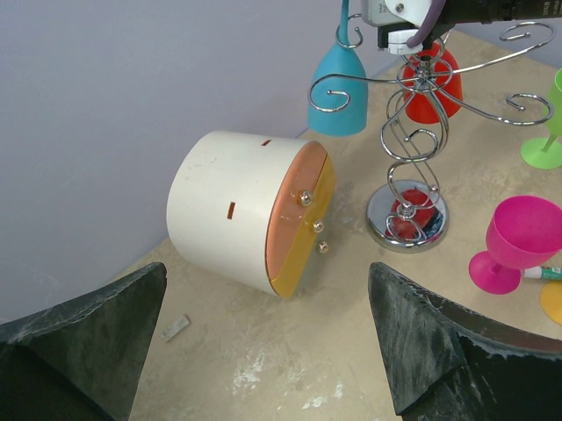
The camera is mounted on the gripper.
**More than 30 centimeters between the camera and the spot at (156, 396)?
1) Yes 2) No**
1) Yes

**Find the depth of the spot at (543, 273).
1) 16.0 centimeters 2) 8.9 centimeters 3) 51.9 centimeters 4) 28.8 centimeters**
3) 51.9 centimeters

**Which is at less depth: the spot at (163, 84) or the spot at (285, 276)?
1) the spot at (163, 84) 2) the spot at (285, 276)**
2) the spot at (285, 276)

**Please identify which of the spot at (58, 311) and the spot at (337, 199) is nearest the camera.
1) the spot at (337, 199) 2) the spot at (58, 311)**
2) the spot at (58, 311)

